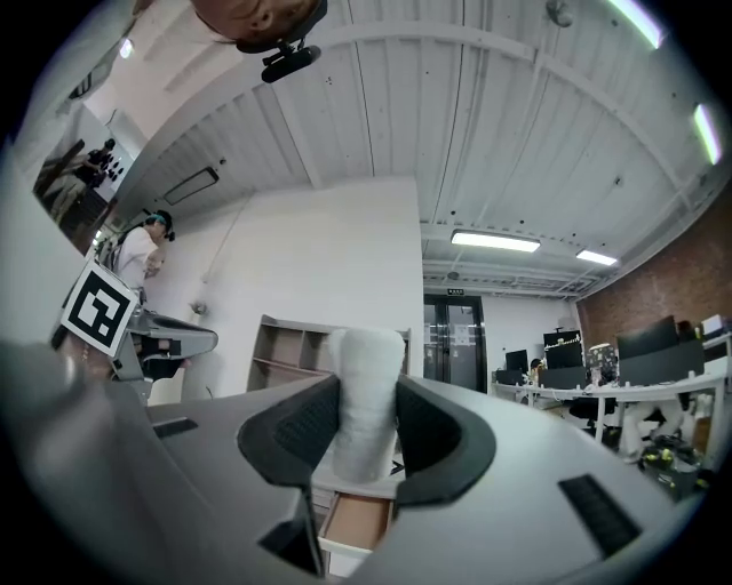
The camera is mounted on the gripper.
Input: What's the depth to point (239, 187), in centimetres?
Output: about 179.4 centimetres
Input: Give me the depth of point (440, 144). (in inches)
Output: about 49.9 inches
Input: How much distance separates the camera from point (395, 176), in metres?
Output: about 1.628 metres
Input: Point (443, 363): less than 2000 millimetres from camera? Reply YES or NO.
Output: NO
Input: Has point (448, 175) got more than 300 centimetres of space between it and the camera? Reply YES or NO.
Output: NO
